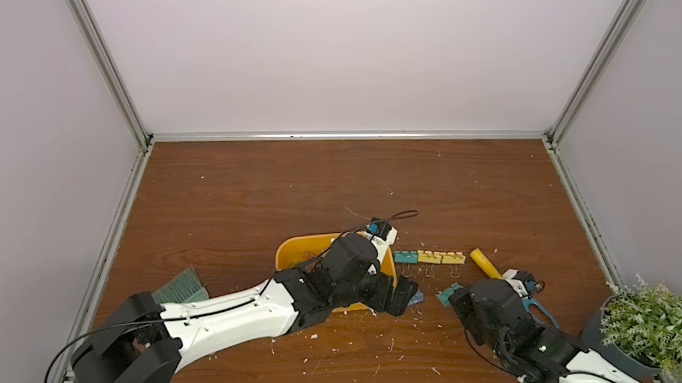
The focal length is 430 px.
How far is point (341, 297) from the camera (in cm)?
66.6
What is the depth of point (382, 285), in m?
0.716
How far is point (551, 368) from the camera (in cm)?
56.6
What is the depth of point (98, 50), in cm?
102.8
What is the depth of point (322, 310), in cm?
61.3
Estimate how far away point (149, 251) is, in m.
1.020
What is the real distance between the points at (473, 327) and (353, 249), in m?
0.273
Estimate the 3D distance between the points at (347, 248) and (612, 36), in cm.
84.6
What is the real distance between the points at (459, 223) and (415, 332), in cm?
30.7
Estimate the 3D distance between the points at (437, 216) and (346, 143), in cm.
33.8
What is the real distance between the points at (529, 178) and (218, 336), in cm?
96.2
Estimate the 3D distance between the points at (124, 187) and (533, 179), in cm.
111.1
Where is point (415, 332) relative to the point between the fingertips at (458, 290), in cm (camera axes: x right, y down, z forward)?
-7.9, 9.2, 2.7
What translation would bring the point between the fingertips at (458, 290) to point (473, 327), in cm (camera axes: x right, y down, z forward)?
-1.2, 3.0, -12.3
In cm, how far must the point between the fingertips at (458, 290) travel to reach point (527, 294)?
13.2
